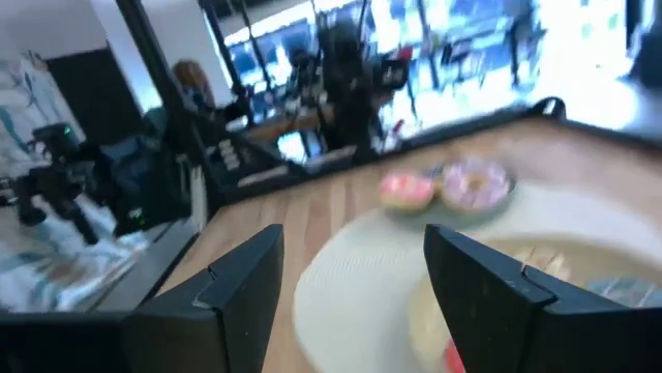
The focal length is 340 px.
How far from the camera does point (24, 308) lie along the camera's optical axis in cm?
216.7

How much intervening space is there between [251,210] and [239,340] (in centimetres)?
67.1

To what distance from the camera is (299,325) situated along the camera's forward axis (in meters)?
0.352

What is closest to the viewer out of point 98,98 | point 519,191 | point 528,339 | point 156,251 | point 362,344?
point 528,339

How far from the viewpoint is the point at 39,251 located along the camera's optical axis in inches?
91.67

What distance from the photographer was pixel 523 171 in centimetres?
50.5

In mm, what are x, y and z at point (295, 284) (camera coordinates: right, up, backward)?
(-42, -121, -421)

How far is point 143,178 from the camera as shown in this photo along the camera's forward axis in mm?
807

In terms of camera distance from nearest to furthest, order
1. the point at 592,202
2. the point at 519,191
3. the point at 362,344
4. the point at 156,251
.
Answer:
the point at 362,344 < the point at 592,202 < the point at 519,191 < the point at 156,251

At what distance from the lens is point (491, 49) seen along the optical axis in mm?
3345

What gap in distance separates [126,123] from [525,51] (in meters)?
3.995

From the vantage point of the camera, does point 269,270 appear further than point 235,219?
No

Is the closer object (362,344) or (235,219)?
(362,344)

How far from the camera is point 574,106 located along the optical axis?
0.638m

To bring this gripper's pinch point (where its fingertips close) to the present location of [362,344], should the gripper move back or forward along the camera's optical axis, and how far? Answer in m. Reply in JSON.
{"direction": "forward", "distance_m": 0.195}

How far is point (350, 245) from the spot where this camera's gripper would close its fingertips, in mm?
364

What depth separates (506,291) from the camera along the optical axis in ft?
0.224

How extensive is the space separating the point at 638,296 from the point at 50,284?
308.4cm

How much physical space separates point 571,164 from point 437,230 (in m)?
0.498

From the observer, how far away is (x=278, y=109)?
6.840 ft

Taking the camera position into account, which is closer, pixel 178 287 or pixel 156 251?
pixel 178 287

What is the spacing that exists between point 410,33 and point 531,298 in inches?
146.94

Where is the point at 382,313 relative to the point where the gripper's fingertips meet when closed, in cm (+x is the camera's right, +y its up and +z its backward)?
(4.2, -10.6, -22.3)

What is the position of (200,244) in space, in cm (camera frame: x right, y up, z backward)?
(-24.3, -10.8, -63.6)

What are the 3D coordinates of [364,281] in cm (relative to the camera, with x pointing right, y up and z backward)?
(4.1, -10.8, -38.6)

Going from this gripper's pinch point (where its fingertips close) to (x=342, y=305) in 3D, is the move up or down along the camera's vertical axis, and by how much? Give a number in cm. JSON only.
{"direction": "down", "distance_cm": 10.8}

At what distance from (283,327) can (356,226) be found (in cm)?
20.1
